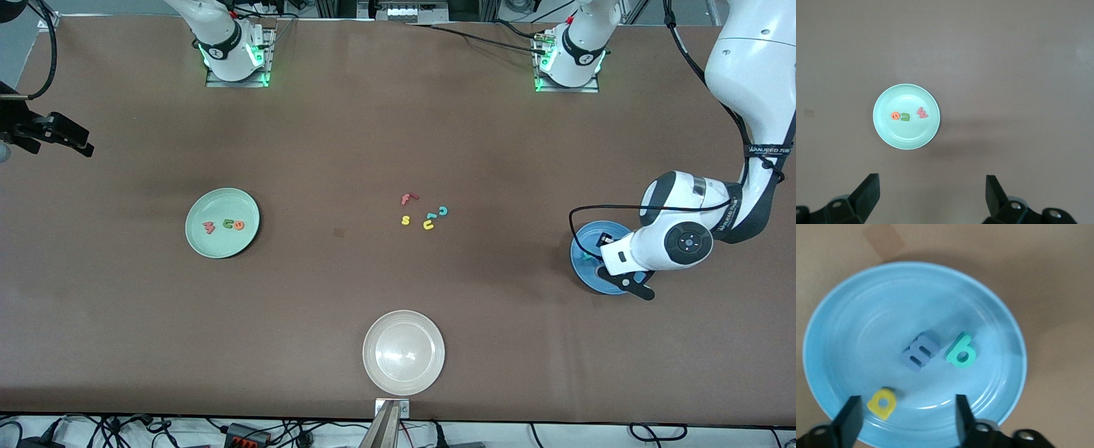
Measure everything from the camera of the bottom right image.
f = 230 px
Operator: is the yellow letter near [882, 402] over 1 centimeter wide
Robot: Yes
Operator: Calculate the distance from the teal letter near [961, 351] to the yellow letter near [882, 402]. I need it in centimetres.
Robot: 10.2 centimeters
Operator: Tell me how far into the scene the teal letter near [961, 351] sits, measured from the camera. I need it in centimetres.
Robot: 21.5 centimeters
